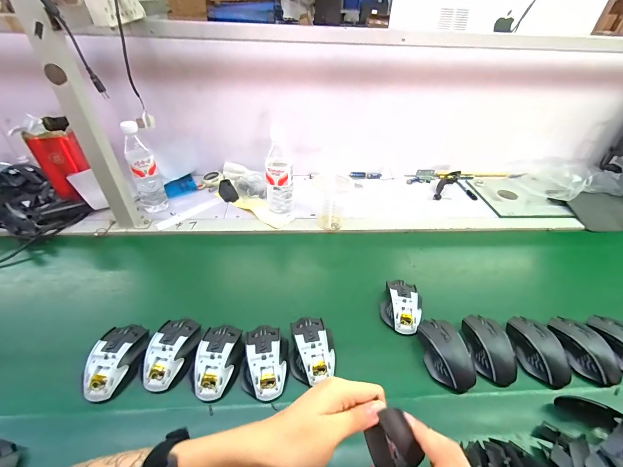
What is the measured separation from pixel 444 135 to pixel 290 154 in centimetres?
48.4

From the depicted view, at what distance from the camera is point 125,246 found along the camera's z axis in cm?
73.6

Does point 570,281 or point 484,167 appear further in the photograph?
point 484,167

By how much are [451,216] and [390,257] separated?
238 millimetres

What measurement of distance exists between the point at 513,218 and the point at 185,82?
3.053 feet

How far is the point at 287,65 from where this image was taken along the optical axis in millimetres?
762

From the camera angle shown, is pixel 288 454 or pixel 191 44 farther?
pixel 191 44

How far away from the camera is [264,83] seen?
0.791 meters

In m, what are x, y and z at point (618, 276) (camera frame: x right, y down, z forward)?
(0.670, 0.095, 0.650)

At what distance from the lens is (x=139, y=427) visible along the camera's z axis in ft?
1.393

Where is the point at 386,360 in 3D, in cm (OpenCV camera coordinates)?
(12.5, 21.1, 49.5)

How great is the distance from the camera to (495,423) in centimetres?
42.3

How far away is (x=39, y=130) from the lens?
0.670 metres

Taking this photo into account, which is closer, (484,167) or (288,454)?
(288,454)

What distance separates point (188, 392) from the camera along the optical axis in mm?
448

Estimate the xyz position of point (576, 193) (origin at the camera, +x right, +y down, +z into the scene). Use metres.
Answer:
(0.770, -0.116, 0.865)

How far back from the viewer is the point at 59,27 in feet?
1.588

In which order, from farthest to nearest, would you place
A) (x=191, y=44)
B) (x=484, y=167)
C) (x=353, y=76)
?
(x=484, y=167)
(x=353, y=76)
(x=191, y=44)

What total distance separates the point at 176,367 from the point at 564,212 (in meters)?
1.026

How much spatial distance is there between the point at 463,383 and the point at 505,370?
0.242 feet

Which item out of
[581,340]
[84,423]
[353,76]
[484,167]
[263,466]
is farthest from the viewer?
[484,167]

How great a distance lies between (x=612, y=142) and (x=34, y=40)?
1.439m

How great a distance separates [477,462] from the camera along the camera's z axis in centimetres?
34.9
